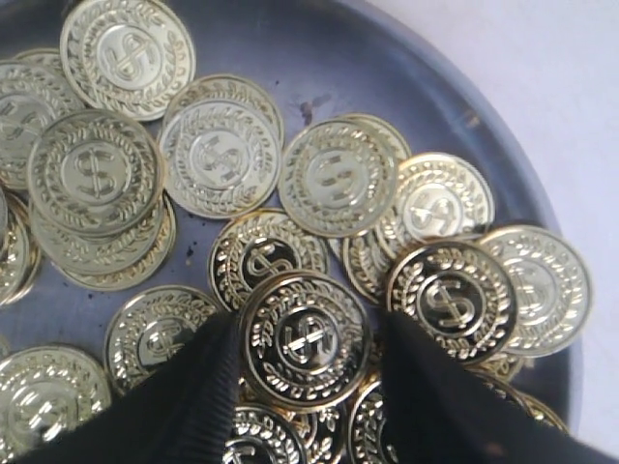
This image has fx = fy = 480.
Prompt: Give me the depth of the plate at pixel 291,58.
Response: 5.5 inches

